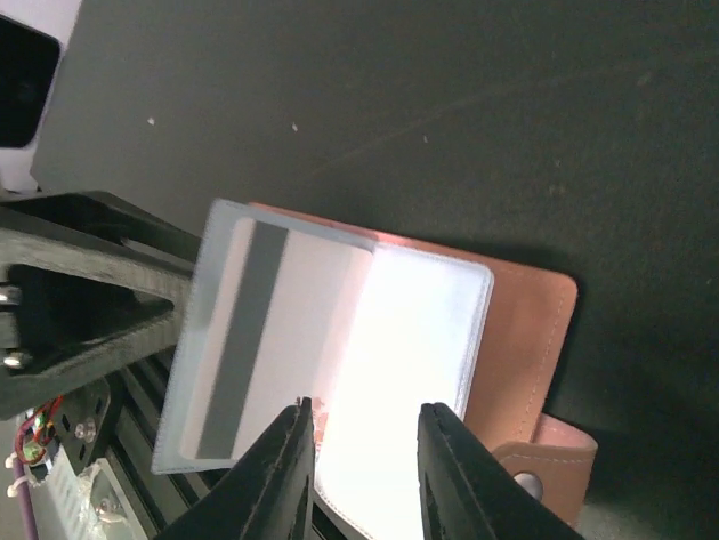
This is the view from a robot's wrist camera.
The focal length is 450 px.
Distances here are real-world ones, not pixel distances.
range pixel (681, 204) to pixel (528, 274) - 4.3 cm
measured depth of pixel (528, 274) - 13.9 cm
depth reading for pixel (203, 248) - 13.5 cm
camera-nearest of pixel (681, 204) and pixel (377, 311) - pixel (681, 204)
pixel (183, 43)/pixel (673, 163) farther from lens - pixel (183, 43)
depth at pixel (224, 298) - 13.9 cm
pixel (224, 298) / pixel (203, 248) distance - 1.7 cm
